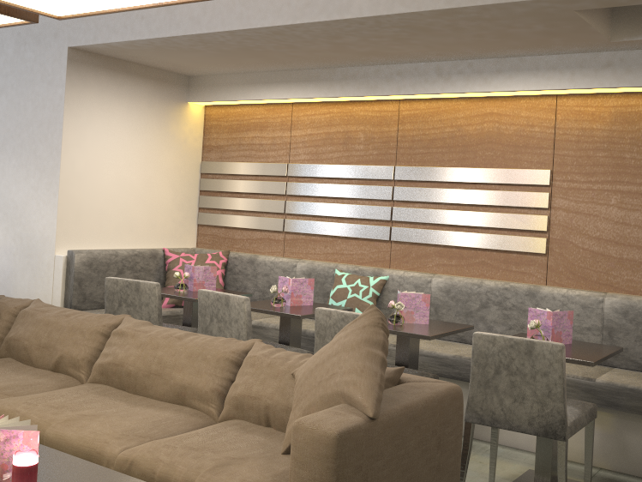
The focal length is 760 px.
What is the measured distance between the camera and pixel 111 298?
14.4 ft

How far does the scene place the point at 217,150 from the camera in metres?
5.97

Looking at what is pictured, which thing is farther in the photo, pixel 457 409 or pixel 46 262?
pixel 46 262

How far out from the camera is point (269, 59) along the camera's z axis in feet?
16.3

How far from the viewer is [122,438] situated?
2.72m

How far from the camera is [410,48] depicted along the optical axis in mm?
4317

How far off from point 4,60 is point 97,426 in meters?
3.53

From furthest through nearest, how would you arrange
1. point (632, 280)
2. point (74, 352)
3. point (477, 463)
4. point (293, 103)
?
point (293, 103), point (632, 280), point (477, 463), point (74, 352)

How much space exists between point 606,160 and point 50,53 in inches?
143

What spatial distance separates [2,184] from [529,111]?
362 centimetres

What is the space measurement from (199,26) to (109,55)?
1.16 meters

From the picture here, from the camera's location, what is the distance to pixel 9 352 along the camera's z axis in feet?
12.4

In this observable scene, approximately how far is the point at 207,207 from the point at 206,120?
0.69 metres

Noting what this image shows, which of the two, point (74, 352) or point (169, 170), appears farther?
point (169, 170)

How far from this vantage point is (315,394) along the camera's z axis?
2.54 meters

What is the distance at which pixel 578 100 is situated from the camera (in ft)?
14.2

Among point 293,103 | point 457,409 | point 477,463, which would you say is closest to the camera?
point 457,409

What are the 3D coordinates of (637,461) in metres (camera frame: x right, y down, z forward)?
(1.56, 1.09, 3.74)

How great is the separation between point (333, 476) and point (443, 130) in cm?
312

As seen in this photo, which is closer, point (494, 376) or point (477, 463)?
point (494, 376)

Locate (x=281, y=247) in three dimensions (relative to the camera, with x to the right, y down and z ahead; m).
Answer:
(-0.29, 0.05, 5.61)

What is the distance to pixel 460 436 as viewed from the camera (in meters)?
2.76

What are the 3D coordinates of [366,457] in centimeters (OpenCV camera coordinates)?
(13, 63, 223)
